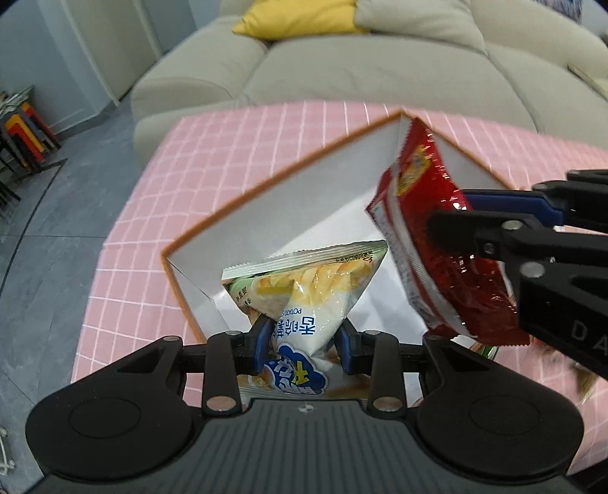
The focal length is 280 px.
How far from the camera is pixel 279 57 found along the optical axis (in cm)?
64.8

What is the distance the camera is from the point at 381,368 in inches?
3.04

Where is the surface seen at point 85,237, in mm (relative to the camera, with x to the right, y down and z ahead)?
(-949, -73, 951)

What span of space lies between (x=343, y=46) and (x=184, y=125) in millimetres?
483

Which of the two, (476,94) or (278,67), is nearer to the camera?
(476,94)

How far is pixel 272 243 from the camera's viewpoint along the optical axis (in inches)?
12.72

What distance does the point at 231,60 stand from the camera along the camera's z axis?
0.611 metres

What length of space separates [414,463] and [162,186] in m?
0.481

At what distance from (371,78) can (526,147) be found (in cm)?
35.9

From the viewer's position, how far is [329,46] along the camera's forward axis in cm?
63.2

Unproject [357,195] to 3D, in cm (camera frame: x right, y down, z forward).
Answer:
(6.7, -7.6, 35.9)

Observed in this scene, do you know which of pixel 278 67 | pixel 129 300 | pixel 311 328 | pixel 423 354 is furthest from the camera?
pixel 278 67

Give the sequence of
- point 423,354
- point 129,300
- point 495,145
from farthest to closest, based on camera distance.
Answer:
point 495,145 > point 129,300 > point 423,354

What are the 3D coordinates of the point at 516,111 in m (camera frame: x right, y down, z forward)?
(0.504, -0.340, 0.470)

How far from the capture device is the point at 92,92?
133.8 centimetres

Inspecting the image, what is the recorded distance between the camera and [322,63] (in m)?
0.585

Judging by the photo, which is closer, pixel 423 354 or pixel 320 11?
pixel 423 354

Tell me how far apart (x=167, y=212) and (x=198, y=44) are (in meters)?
0.629

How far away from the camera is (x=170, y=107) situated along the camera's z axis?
1.938 feet

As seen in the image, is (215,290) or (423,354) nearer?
(423,354)

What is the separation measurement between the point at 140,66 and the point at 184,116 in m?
2.156

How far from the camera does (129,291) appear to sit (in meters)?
0.328

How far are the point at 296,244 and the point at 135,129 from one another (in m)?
0.615
